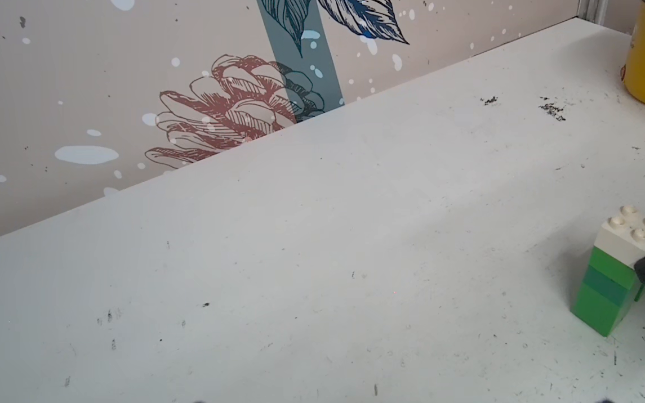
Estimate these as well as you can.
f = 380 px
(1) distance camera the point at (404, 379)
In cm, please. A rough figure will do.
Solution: About 30 cm from the camera.
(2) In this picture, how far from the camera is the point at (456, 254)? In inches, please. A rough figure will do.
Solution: That's 14 in.
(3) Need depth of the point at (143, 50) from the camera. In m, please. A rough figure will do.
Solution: Around 0.55 m.
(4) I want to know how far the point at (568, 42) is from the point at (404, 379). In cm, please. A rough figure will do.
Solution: That's roughly 65 cm.
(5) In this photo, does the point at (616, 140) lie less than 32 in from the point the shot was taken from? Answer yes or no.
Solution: Yes
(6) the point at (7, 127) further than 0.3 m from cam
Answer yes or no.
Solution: Yes
